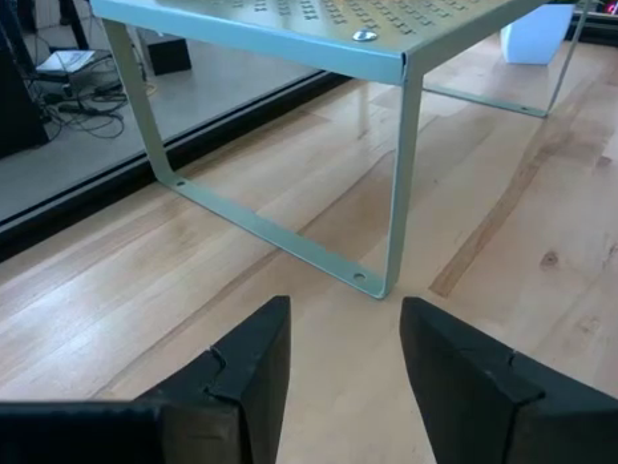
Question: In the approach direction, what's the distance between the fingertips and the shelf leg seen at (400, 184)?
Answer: Around 9.3 cm

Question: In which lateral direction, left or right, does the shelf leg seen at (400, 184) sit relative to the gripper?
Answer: Right

